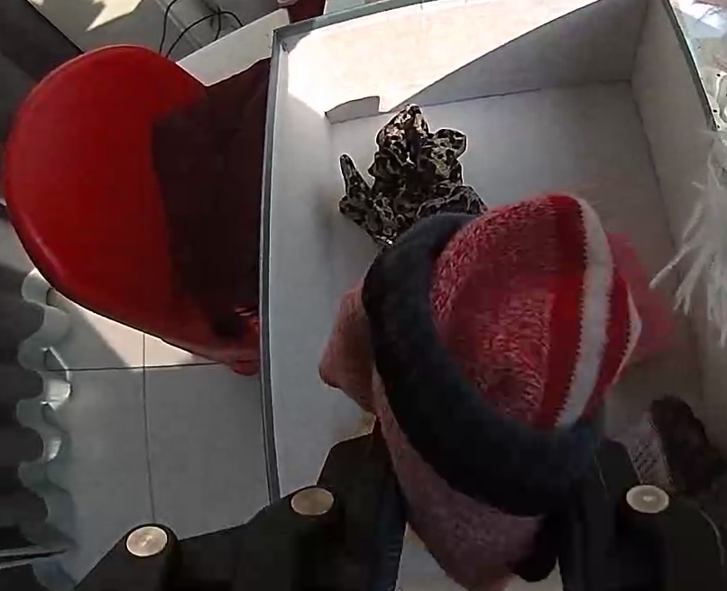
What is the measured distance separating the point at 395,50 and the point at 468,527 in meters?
0.266

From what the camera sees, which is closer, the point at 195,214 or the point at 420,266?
the point at 420,266

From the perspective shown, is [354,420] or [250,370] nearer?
[354,420]

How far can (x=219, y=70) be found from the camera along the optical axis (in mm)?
849

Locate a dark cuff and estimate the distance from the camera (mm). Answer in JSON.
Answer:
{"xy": [426, 381], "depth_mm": 78}

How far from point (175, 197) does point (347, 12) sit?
43.8 centimetres

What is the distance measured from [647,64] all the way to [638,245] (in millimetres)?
106

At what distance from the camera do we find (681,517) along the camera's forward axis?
0.067m

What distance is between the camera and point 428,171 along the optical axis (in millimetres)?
291

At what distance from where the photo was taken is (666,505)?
0.071 metres

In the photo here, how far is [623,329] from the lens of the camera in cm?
8.2

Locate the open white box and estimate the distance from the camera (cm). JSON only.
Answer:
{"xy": [299, 202], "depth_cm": 28.0}

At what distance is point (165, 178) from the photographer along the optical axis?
63.1 cm

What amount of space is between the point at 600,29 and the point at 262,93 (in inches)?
18.87

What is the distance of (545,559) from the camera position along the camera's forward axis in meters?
0.085

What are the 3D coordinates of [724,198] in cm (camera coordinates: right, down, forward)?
(7.2, -1.9, 9.3)

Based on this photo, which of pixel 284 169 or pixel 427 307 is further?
pixel 284 169

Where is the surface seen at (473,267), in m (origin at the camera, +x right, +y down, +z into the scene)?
(0.017, -0.004, 0.086)

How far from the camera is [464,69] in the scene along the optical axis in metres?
0.301

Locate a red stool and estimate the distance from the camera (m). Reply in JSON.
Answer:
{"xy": [103, 182], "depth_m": 0.555}
